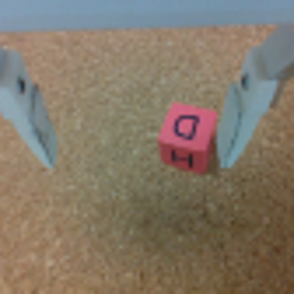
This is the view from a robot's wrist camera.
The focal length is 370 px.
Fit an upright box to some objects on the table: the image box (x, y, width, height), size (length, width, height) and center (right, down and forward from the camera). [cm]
- pink letter cube: [158, 102, 59, 73], [3.8, 3.8, 3.4], [3.1, -0.6, 27.1] cm

